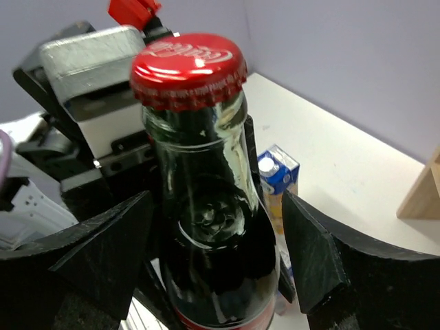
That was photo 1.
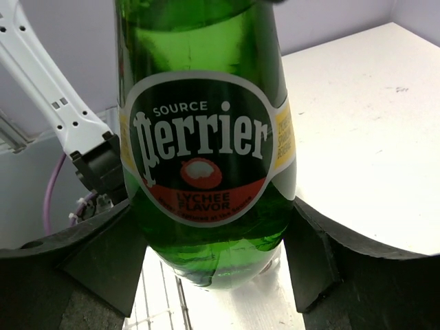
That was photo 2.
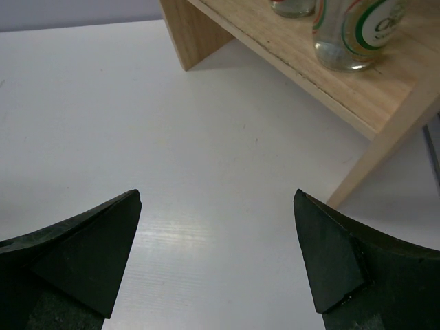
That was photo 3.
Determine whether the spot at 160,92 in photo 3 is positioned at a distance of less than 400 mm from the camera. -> nope
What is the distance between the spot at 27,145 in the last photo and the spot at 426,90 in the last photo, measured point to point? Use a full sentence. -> Taking depth into account, the spot at 27,145 in the last photo and the spot at 426,90 in the last photo are 622 mm apart.
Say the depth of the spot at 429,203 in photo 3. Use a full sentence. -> The distance from the camera to the spot at 429,203 in photo 3 comes out to 386 mm.
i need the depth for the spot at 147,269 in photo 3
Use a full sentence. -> The camera is separated from the spot at 147,269 in photo 3 by 399 mm.
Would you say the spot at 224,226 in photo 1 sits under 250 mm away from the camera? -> yep
